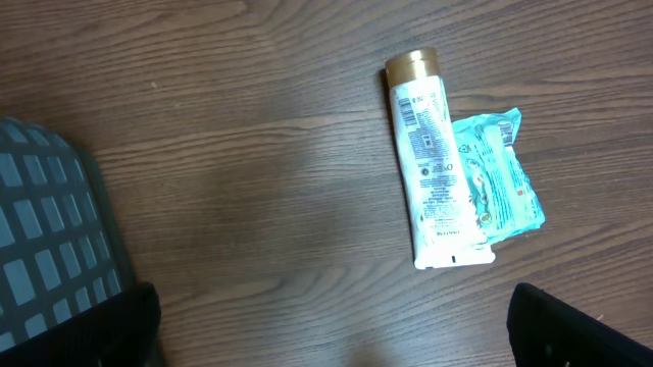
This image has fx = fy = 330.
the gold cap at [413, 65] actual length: 4.6 centimeters
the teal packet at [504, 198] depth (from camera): 31.8 centimeters
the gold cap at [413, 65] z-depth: 29.3 centimeters
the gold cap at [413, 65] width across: 2.5 centimeters
